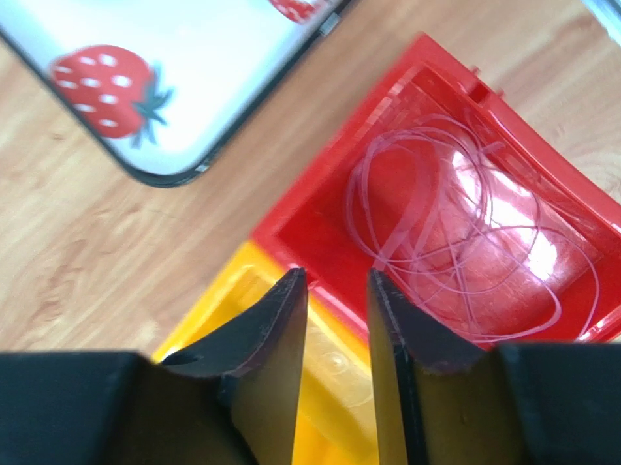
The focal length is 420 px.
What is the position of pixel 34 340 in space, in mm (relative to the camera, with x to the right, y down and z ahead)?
(-226, 89, 359)

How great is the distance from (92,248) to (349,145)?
23.5cm

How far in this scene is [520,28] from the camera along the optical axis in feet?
0.738

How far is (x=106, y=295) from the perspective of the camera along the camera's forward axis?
331 millimetres

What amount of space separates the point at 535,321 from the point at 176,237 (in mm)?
245

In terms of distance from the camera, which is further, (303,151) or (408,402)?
(303,151)

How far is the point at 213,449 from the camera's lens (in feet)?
0.181

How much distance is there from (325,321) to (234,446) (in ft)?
0.471

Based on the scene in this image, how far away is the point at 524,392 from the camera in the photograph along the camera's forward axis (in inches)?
1.22

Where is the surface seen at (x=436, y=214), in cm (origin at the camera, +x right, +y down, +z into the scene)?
(7.7, -1.1, 25.2)

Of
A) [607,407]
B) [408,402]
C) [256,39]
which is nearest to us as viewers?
[607,407]

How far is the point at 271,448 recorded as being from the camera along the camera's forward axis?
0.079 meters

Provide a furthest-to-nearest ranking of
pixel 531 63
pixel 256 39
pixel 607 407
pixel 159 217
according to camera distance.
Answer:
1. pixel 159 217
2. pixel 256 39
3. pixel 531 63
4. pixel 607 407

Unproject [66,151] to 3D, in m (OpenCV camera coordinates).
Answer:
(-0.176, -0.059, 0.316)

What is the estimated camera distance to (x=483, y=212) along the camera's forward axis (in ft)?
0.802

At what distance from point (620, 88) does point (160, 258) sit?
1.014 ft

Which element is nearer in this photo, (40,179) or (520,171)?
(520,171)

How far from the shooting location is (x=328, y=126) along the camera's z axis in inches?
10.35

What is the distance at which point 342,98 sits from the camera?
25.7 centimetres

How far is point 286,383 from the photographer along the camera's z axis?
9.8 centimetres

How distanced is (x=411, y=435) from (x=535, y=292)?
8.72 inches

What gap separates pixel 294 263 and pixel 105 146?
17.1 centimetres

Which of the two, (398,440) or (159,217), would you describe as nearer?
(398,440)
